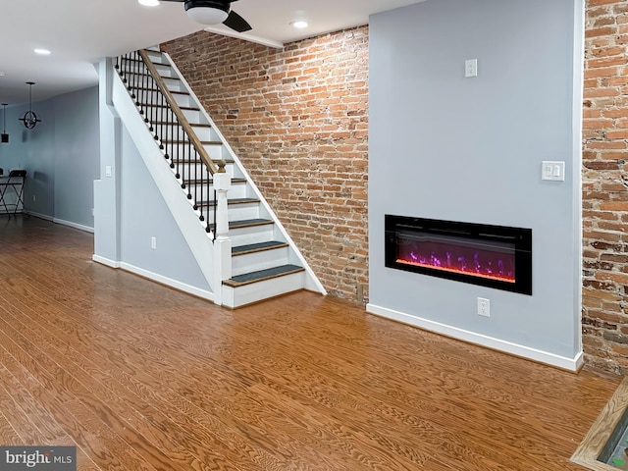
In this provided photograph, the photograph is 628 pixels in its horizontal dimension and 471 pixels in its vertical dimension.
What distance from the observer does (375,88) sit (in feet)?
13.3

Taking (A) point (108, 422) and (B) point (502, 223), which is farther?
(B) point (502, 223)

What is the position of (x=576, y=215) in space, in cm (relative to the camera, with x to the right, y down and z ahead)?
(166, -13, 309)

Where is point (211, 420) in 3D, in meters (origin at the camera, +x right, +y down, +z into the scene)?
(-0.53, 0.96, 2.54)

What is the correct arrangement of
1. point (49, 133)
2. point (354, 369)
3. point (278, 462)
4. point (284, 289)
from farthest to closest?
point (49, 133)
point (284, 289)
point (354, 369)
point (278, 462)

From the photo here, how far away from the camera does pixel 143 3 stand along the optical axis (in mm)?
3600

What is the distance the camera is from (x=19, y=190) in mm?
11461

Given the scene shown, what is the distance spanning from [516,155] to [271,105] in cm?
279

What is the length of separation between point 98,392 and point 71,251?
4715mm

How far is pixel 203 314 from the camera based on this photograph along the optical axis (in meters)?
4.27

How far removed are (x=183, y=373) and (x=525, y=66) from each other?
2.97 metres

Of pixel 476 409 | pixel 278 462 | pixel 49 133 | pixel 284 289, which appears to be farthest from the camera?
pixel 49 133

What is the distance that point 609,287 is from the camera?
10.1 feet

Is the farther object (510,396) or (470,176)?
(470,176)

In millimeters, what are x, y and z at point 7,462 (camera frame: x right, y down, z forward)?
(-1354, 1003, 2156)

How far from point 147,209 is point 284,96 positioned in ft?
6.42

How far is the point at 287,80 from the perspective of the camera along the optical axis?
197 inches

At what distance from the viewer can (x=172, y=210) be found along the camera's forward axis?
4.99 m

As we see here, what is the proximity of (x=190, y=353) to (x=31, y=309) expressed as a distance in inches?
73.6

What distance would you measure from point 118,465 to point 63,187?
8.70 m

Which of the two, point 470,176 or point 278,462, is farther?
point 470,176

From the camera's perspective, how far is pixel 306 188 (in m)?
4.96

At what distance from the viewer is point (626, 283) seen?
3.00 m
